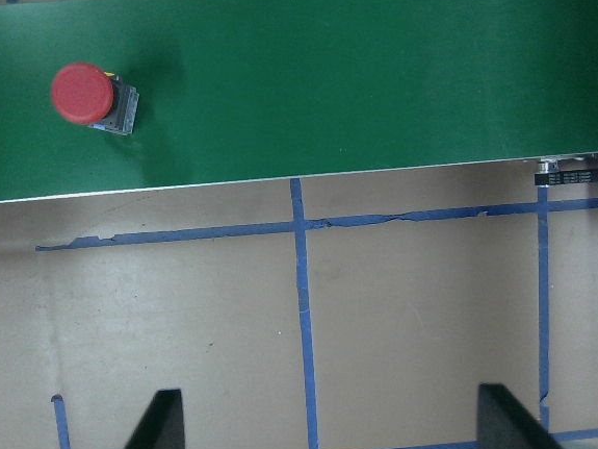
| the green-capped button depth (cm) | not in the image |
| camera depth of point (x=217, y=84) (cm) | 38 |
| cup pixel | not in the image |
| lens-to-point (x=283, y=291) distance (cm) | 47 |
